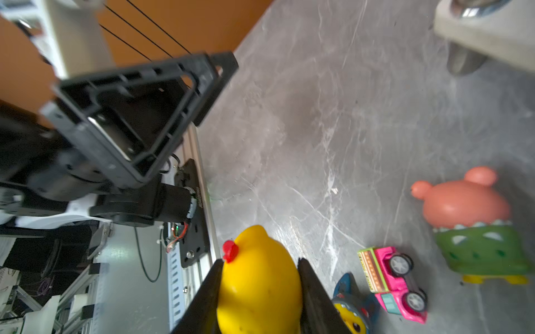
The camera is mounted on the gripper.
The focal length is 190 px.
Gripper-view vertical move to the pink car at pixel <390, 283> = Down.
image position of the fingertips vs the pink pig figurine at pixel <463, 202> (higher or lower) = Lower.
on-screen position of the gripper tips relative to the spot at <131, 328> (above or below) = Above.
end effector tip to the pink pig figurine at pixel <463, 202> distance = 140 millimeters.
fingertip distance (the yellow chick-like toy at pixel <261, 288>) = 24 millimeters.
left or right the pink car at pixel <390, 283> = Right.
